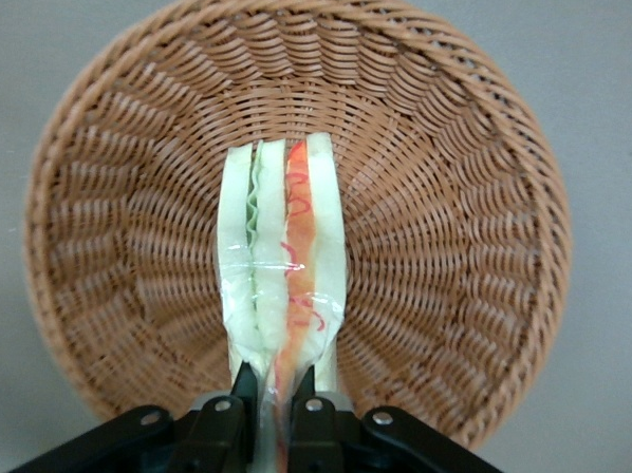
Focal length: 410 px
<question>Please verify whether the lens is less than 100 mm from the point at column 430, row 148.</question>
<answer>no</answer>
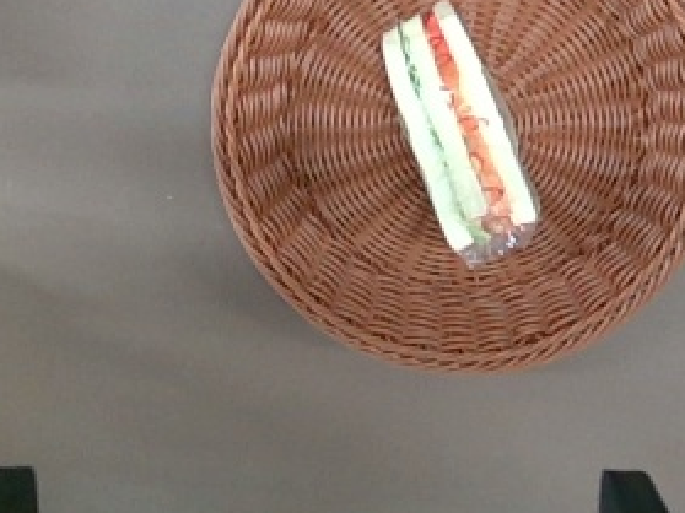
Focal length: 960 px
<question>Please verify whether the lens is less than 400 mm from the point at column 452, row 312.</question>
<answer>no</answer>
